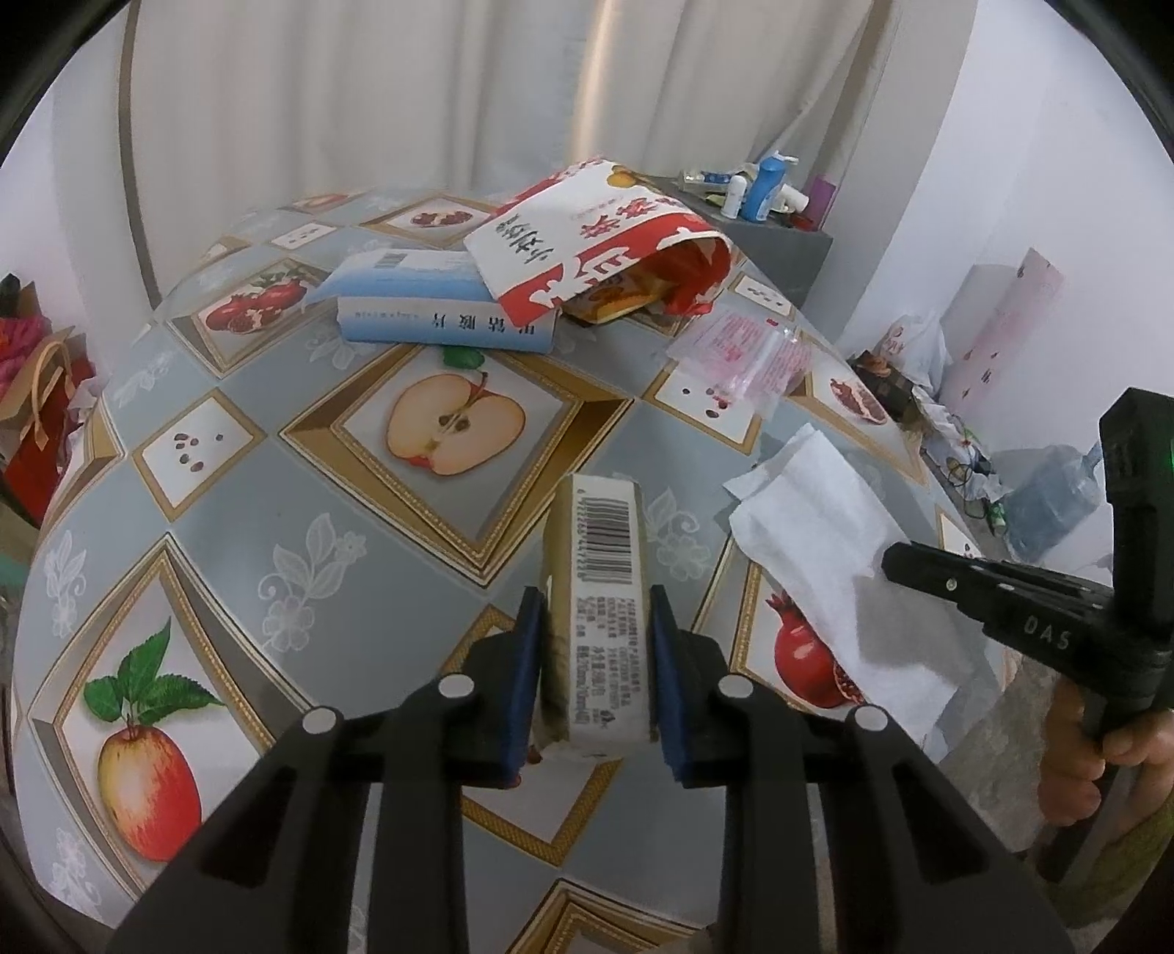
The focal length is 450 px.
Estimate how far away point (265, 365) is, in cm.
21.6
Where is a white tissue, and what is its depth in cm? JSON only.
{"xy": [815, 529], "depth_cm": 21.2}
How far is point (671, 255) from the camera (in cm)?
28.0
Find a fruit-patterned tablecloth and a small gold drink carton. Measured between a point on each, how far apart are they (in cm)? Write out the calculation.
Fruit-patterned tablecloth: at (294, 514), depth ≈ 16.6 cm
Small gold drink carton: at (599, 529), depth ≈ 12.3 cm
Offset in the image plane ≈ 12.9 cm
Depth offset = 16.6 - 12.3 = 4.3 cm
Total distance = sqrt(offset in the image plane^2 + depth offset^2) = sqrt(12.9^2 + 4.3^2) = 13.6 cm
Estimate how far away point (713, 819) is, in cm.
12.4
